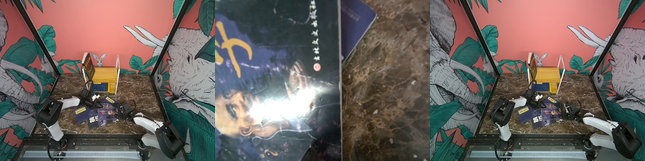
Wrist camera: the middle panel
the dark portrait book near (256, 92) left/right of gripper:
left
